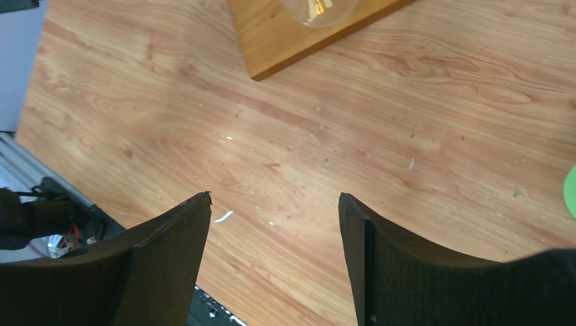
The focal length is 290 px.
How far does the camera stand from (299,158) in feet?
1.141

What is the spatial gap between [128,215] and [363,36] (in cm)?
43.4

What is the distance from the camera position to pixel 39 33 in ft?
2.028

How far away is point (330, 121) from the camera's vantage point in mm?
333

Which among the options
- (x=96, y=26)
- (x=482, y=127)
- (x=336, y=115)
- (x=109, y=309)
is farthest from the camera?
(x=96, y=26)

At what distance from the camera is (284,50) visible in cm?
33.6

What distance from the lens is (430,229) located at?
0.288m

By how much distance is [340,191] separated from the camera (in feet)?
1.072

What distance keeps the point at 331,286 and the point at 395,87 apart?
22.9 cm

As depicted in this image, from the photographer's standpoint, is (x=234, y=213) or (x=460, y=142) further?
(x=234, y=213)

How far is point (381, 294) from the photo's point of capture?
8.5 cm

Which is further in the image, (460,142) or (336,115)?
(336,115)

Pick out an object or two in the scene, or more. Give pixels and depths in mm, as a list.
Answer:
- counter (353, 136): 322 mm

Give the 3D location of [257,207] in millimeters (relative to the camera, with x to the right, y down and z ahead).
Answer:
(-35, 58, 370)

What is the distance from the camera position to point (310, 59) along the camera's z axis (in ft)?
1.128

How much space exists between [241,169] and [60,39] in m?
0.483

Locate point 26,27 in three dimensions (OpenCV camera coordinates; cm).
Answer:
(-53.4, -27.6, 59.8)

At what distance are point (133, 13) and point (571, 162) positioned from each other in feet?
1.943
